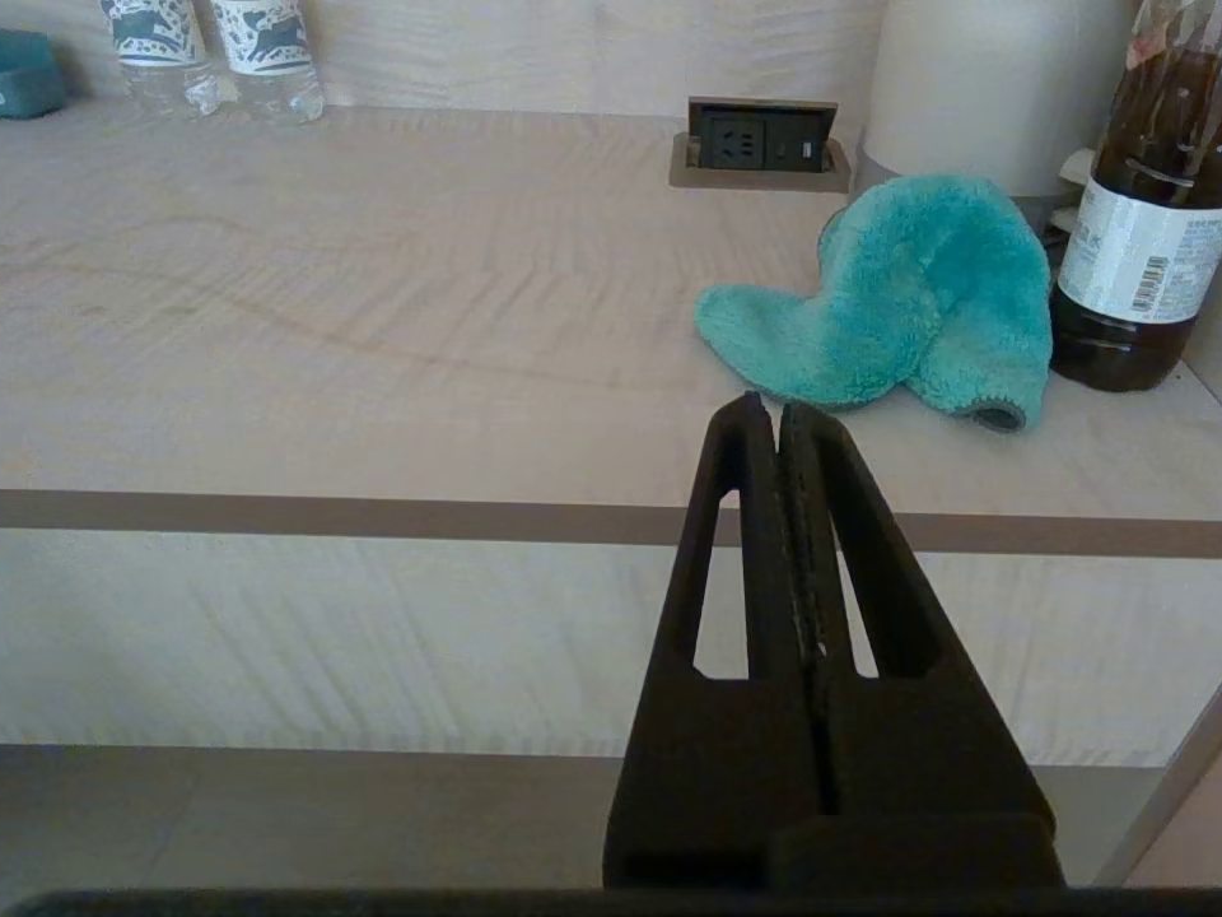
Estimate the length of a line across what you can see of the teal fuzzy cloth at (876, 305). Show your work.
Actual span ≈ 9.7 cm
Edges: (864, 403), (893, 180)
Span in the image = √((893 − 864)² + (403 − 180)²) = 225 px
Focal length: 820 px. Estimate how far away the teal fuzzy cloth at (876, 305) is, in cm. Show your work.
Distance from the camera = focal length × actual span / span in the image = 820 × 9.7 / 225 = 35.4 cm
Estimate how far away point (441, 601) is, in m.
0.319
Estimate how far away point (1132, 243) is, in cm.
31.9
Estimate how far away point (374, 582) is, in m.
0.312
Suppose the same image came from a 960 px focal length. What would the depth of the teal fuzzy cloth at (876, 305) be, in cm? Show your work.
Distance from the camera = focal length × actual span / span in the image = 960 × 9.7 / 225 = 41.4 cm
